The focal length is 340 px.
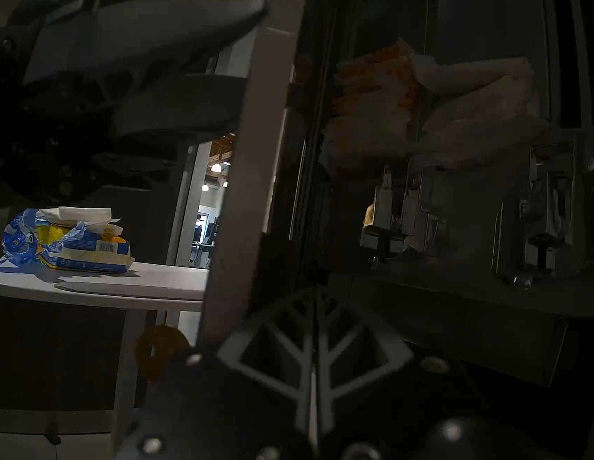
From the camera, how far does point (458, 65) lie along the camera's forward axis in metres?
0.251

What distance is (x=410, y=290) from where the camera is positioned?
277mm

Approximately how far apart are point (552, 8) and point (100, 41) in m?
0.303

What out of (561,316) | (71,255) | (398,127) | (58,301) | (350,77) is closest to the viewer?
(561,316)

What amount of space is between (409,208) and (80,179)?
0.227 m

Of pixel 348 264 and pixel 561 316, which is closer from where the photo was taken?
pixel 561 316

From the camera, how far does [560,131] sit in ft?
0.657

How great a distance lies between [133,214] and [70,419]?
1.101 meters

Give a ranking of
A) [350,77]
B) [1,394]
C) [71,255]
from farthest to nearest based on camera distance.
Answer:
[1,394]
[71,255]
[350,77]

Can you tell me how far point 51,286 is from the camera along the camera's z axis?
51.3cm

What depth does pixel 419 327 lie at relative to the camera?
0.861 feet

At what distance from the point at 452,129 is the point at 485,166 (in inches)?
1.61

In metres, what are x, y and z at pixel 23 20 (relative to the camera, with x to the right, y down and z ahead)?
(-0.133, -0.098, 0.134)

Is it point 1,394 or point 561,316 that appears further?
point 1,394

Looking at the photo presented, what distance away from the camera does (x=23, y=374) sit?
57.48 inches

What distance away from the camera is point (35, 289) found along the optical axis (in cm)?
47.9

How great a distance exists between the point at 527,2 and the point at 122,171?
12.95 inches

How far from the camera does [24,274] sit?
1.790 ft

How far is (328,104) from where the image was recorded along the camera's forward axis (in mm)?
380

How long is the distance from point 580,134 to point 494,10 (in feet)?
0.482

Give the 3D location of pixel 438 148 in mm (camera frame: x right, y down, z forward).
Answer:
(115, -65, 265)

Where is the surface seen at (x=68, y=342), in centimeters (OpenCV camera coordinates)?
(-112.7, 56.7, 160.2)

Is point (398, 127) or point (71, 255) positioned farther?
point (71, 255)
